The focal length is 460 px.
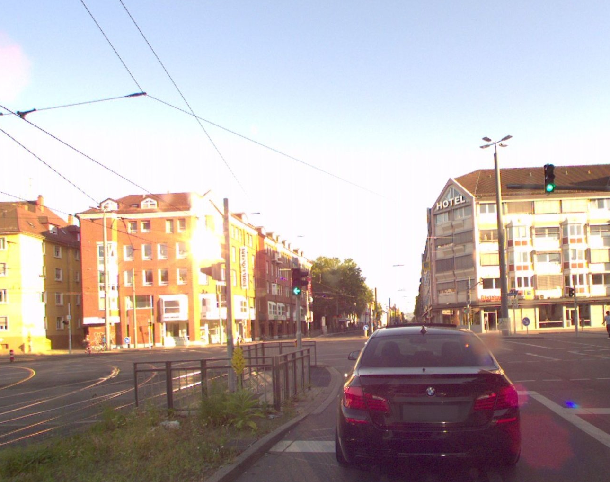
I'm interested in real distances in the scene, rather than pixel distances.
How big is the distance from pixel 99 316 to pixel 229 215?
54.7 meters

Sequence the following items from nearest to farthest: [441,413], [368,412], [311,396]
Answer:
[441,413]
[368,412]
[311,396]

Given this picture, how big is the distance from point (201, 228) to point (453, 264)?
107 ft

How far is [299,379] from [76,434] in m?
4.02

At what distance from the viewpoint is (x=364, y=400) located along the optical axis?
12.9ft

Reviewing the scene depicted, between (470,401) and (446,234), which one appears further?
(446,234)

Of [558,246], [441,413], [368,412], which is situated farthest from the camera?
[558,246]

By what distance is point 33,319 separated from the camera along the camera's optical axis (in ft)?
208

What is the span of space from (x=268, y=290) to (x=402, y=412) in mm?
76128

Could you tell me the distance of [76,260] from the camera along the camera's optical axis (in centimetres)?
7307

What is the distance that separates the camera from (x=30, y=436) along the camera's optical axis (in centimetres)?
727

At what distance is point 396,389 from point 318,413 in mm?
3881

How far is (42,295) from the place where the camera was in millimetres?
65983

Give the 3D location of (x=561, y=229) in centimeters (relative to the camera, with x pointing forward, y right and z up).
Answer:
(5311, 3138, 165)

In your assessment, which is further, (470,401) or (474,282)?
(474,282)

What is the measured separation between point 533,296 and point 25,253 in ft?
208

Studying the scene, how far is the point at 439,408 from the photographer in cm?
361

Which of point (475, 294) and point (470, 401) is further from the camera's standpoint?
point (475, 294)

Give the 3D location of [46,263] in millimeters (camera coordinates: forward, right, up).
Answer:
(67481, -33767, -3586)

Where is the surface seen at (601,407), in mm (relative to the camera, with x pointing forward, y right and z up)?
(6654, 4910, -2659)

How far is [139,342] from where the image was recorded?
60127 mm

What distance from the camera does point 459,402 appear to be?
3.60 m

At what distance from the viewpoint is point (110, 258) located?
203ft
